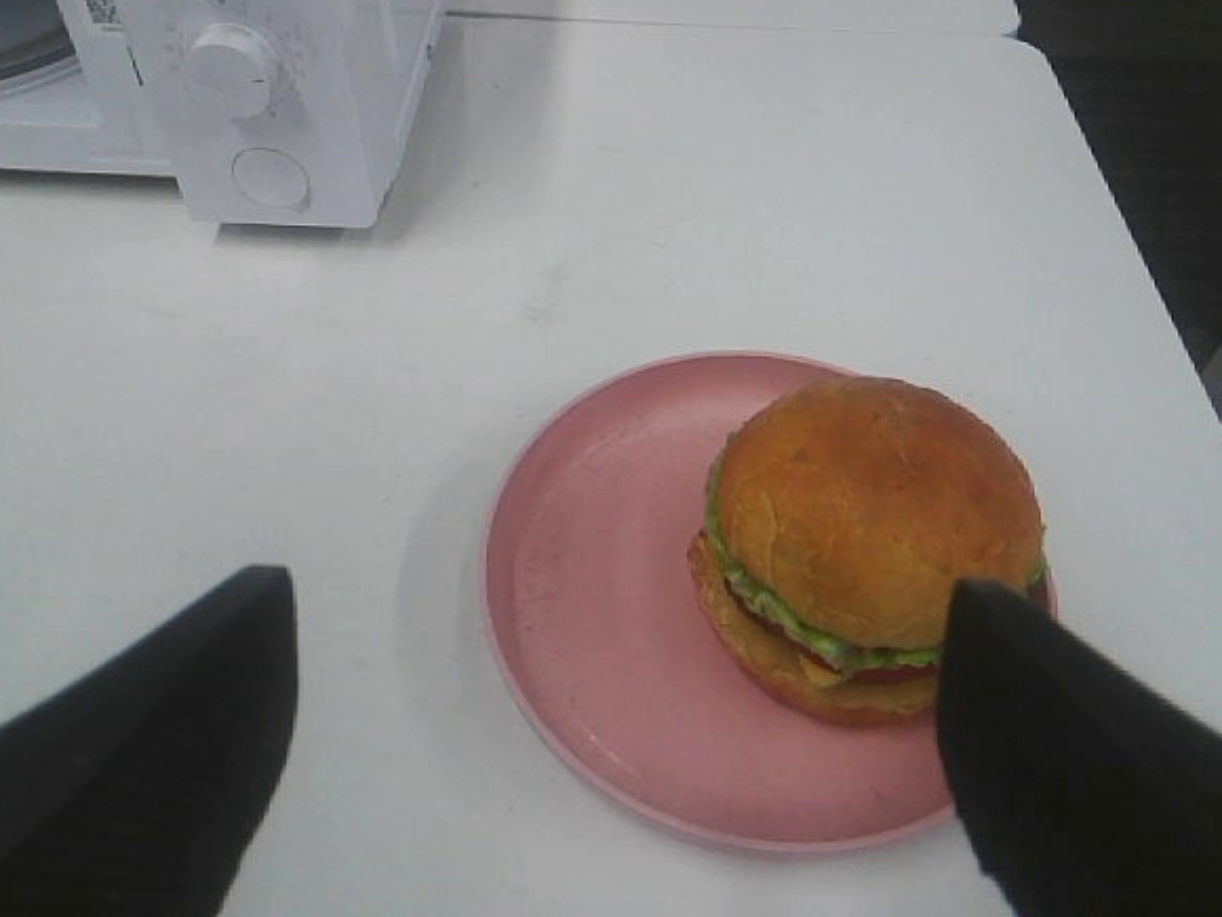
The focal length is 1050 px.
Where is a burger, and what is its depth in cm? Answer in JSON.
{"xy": [866, 494], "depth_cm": 31.4}
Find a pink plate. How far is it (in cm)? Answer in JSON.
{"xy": [618, 669], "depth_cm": 37.5}
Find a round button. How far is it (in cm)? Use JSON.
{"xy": [272, 180], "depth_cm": 50.6}
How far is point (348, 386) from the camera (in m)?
0.476
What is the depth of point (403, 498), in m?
0.434
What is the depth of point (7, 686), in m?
0.377
